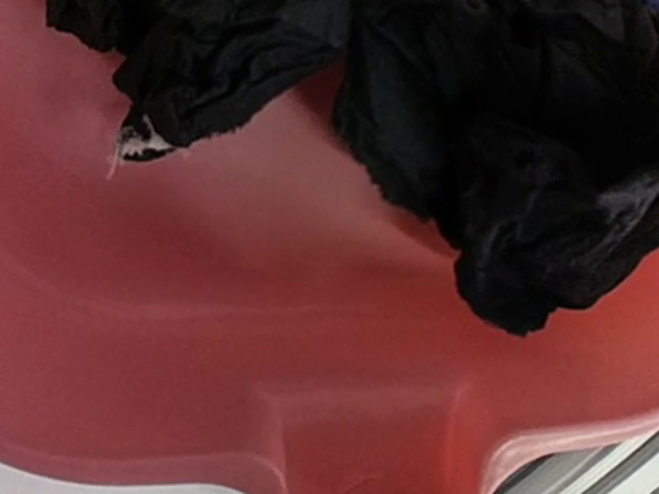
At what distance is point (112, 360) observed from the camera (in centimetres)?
7.9

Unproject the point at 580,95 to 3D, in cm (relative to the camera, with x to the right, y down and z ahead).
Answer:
(2.7, -1.6, 5.7)

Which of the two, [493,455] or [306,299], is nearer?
[493,455]

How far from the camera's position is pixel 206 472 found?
0.067 metres

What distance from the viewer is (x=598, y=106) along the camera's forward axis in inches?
2.25

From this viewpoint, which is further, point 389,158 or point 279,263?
point 279,263

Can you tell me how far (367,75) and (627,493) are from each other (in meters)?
0.145

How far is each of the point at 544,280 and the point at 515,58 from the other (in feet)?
0.089

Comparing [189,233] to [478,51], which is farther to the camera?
[189,233]

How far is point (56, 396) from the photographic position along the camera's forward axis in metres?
0.071

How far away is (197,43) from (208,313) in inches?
1.75

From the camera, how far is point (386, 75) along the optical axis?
0.062 meters

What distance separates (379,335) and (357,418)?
1.7 cm

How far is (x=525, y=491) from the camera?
0.459 feet

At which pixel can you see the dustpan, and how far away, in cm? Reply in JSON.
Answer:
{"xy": [184, 333], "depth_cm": 8.6}

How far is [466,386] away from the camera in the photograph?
7.6 centimetres

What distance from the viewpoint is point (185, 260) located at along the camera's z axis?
88mm

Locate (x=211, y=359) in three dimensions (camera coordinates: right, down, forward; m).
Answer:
(-0.017, 0.016, 0.082)
